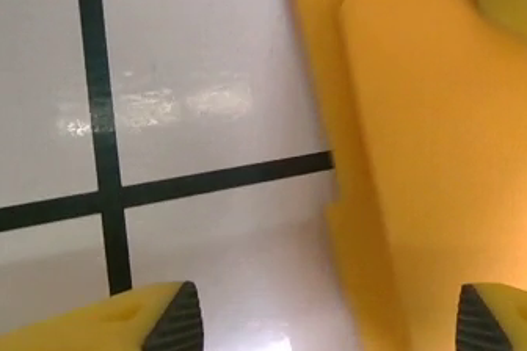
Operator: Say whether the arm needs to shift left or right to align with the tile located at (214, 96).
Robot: left
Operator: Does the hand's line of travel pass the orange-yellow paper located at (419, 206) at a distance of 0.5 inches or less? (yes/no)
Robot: no
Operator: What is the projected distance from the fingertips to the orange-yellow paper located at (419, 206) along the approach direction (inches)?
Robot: 1.6 inches
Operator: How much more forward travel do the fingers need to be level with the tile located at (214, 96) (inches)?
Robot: 1.5 inches
